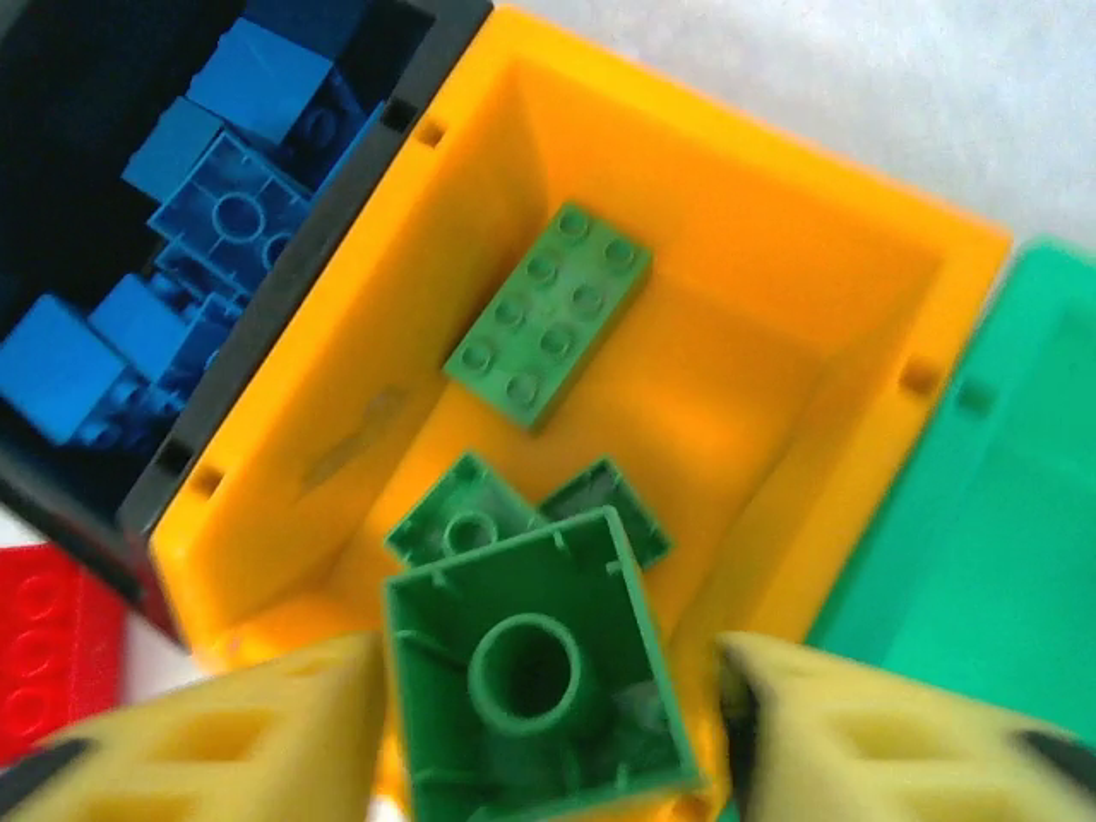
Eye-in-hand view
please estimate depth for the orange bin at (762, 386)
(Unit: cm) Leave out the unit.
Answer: 20.3
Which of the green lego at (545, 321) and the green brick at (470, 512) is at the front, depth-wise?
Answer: green brick
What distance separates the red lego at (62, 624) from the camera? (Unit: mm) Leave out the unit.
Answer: 200
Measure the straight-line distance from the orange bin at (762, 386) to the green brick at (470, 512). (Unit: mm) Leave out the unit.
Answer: 98
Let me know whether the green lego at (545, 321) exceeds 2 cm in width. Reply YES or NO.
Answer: YES.
